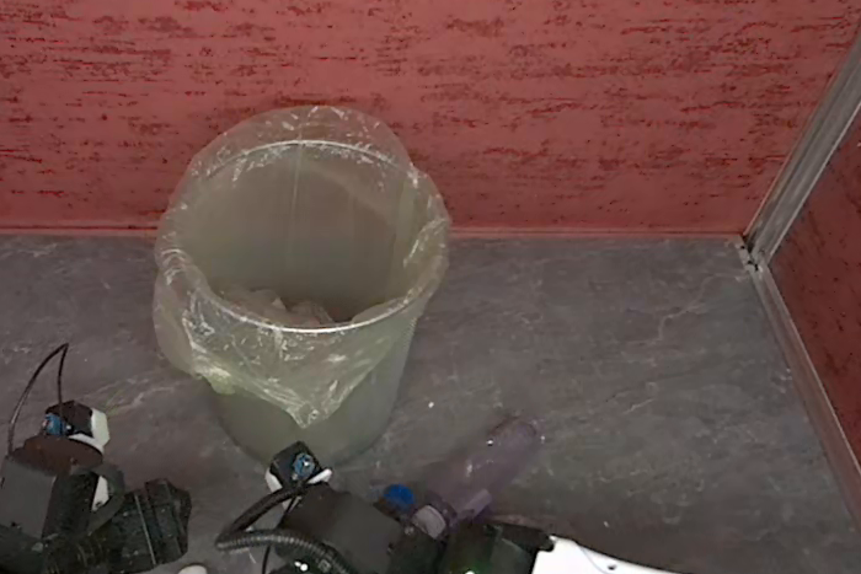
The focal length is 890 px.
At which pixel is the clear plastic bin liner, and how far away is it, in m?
(294, 240), 1.024 m
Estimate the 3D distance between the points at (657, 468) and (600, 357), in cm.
16.4
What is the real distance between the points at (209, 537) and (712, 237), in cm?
81.4
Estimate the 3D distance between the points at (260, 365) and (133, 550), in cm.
19.1
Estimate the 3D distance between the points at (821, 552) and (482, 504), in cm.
37.0
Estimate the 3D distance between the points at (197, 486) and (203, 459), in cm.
4.2
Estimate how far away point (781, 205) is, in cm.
119.4
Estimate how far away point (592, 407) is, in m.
1.068
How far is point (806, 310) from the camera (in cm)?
118.8
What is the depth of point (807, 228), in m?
1.174
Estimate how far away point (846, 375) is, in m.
1.098
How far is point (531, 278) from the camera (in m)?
1.197
